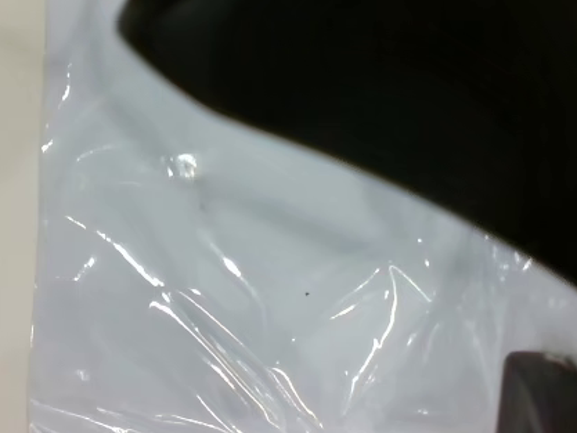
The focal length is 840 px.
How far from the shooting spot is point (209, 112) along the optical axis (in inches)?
8.92

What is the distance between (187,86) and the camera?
22.9 centimetres

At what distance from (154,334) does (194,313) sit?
1.8 cm

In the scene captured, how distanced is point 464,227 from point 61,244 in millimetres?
134

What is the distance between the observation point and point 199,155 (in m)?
0.227

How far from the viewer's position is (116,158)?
247mm

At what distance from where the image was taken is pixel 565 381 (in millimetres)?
116

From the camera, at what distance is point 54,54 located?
0.272 metres

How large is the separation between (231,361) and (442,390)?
0.196 feet

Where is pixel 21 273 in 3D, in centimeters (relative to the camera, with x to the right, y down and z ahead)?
(-8.8, 1.9, 27.5)

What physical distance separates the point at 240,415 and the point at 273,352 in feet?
0.091

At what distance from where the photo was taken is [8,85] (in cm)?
28.2

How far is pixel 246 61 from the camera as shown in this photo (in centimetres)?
21.8

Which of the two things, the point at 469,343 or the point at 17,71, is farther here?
the point at 17,71

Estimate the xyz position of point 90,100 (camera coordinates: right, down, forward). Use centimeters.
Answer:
(-6.0, -3.5, 25.2)

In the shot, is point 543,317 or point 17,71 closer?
point 543,317

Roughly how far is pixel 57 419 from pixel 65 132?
0.298 feet

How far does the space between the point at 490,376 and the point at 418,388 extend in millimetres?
17

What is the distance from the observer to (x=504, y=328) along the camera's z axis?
187 millimetres

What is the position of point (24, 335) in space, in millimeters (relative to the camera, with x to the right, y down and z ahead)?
(-86, 39, 272)

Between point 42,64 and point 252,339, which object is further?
point 42,64
